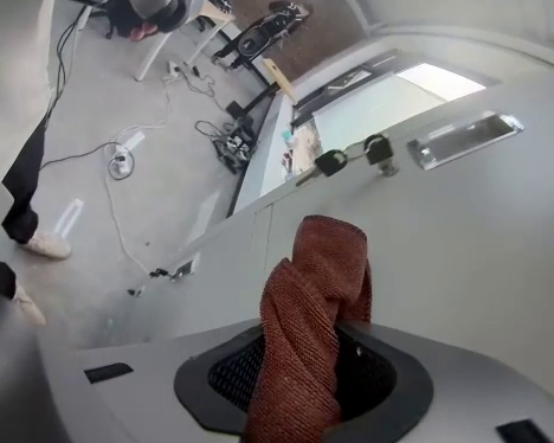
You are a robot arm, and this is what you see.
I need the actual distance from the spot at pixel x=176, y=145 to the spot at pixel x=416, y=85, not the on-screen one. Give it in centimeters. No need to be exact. 236 centimetres
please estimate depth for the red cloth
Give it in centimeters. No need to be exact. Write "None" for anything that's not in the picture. 8 centimetres
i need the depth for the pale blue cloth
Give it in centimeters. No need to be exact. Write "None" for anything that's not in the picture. None
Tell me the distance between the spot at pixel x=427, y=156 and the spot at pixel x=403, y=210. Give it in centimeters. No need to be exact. 6 centimetres
